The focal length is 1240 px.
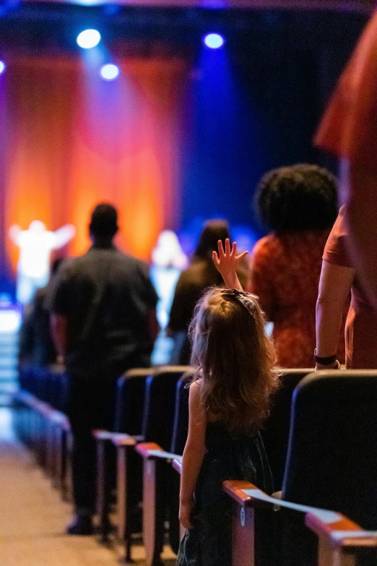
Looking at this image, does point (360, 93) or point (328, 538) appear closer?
point (360, 93)

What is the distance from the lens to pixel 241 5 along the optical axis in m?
12.5

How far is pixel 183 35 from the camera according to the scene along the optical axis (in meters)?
15.9

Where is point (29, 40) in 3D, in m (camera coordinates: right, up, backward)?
(-2.01, 3.06, -15.66)

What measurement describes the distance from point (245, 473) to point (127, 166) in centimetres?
1414

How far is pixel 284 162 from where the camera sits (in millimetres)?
17177

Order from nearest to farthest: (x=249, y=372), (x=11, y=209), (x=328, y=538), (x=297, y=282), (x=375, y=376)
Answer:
(x=328, y=538), (x=375, y=376), (x=249, y=372), (x=297, y=282), (x=11, y=209)

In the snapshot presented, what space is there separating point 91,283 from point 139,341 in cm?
38

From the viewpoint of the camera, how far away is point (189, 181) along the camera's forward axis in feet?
56.0

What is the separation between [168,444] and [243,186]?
504 inches

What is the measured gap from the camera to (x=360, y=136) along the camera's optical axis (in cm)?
136

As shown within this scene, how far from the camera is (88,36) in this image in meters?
14.6

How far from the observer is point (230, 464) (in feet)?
10.1

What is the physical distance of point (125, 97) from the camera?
55.3 feet

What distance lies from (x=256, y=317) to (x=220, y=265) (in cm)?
60

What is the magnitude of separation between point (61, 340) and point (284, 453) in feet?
9.12

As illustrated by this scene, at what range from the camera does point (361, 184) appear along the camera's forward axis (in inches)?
54.3

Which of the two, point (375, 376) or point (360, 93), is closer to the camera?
point (360, 93)

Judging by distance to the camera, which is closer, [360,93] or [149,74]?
[360,93]

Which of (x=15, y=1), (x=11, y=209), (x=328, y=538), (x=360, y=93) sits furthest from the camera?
(x=11, y=209)

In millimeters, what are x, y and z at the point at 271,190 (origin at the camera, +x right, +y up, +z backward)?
(285, 318, -4280)

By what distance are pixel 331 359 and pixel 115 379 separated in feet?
8.82

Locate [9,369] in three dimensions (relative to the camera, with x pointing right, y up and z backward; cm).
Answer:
(-234, -114, -1628)
